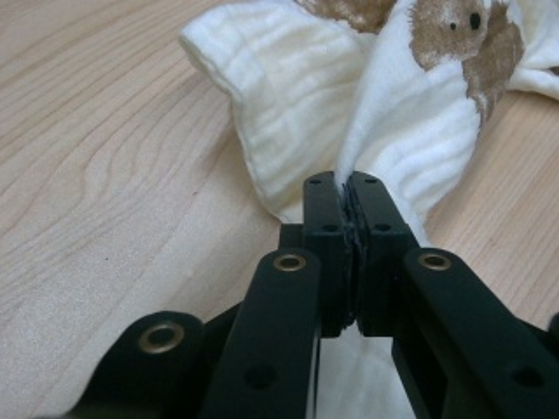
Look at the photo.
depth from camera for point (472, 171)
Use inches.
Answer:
The depth is 5.8 inches.
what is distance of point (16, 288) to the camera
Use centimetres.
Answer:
The camera is 11.8 centimetres from point (16, 288).
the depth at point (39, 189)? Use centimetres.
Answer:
Estimated at 13.1 centimetres.
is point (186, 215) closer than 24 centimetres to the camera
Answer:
Yes.
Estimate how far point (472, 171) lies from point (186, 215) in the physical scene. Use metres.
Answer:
Roughly 0.113 metres in a straight line.
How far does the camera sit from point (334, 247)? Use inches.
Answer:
3.2 inches or so.
